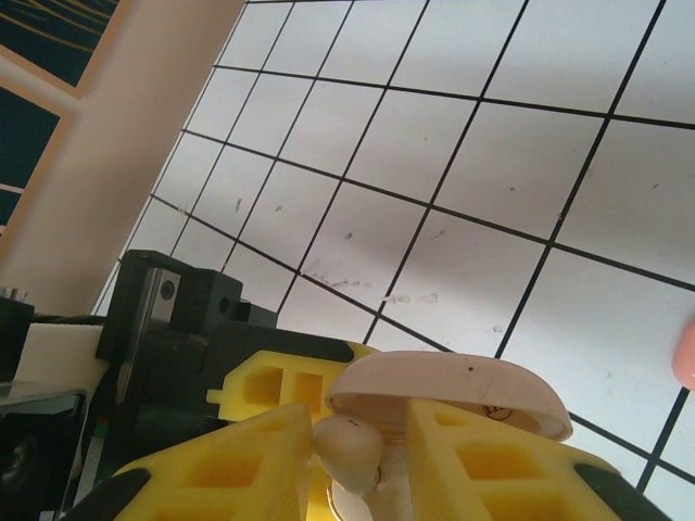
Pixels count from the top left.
Prompt: Pick the nearer of point <391, 200> and point <32, 231>.
Response: point <391, 200>

Prompt: Camera distance of point <261, 210>?
Response: about 46.4 cm

Prompt: Does point <551, 396> or point <501, 276> sit farther from the camera?
Response: point <501, 276>

Prompt: What distance separates point <326, 434> from the camera?
Response: about 9.5 cm

Prompt: Estimate the distance that separates point <501, 276> and point <551, 396>.
Response: about 23.7 cm

Prompt: I'd like the distance from the camera to point <464, 380>.
Response: about 8.9 cm

